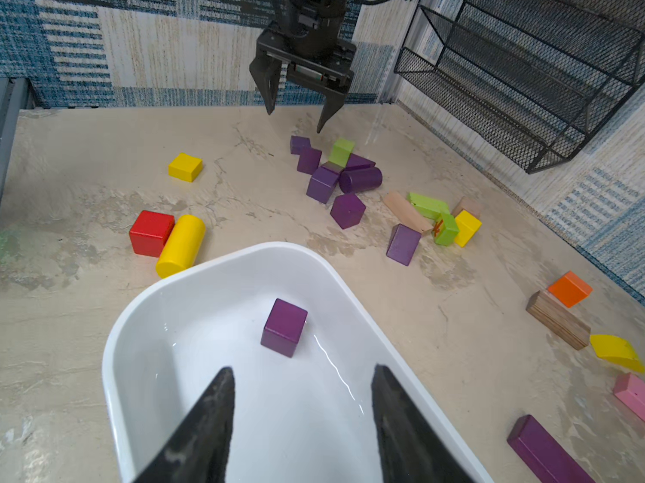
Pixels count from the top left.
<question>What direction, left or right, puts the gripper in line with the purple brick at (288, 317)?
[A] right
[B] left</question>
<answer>[B] left</answer>
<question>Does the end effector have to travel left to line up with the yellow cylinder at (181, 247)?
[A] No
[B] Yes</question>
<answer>[B] Yes</answer>
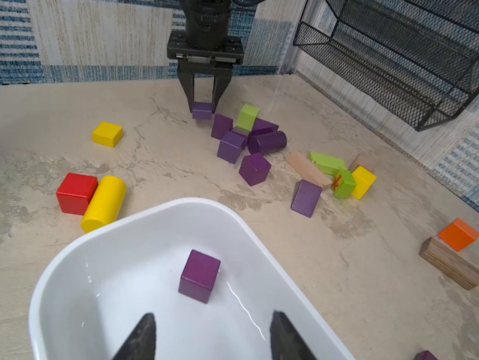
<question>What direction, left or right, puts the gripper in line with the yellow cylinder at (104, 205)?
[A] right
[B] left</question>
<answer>[B] left</answer>
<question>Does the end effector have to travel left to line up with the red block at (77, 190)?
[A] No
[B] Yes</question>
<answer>[B] Yes</answer>
